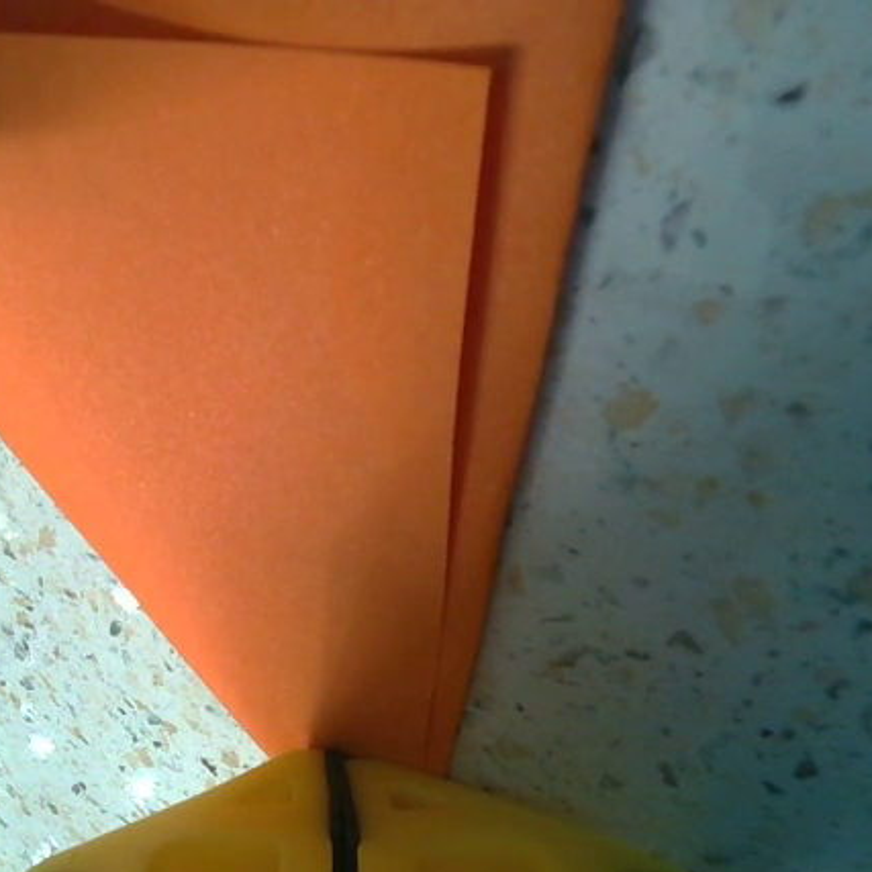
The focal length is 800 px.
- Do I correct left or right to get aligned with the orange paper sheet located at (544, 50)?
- right
